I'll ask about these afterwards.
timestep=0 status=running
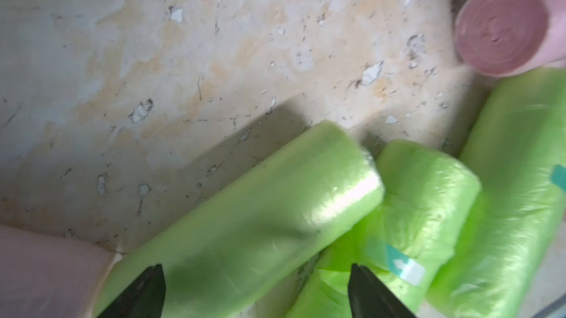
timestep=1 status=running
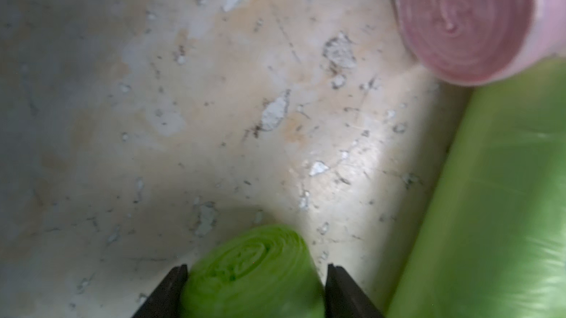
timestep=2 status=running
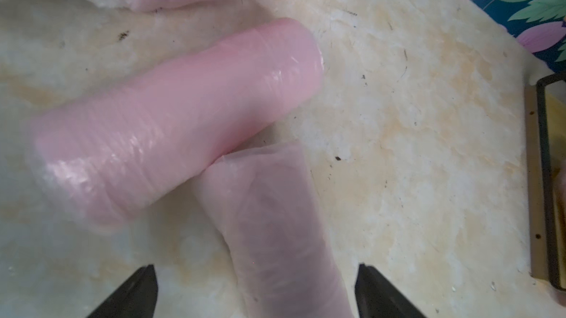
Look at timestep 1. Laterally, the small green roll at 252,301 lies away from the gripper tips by 0.003 m left.
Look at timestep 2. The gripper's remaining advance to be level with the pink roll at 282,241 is 0.016 m.
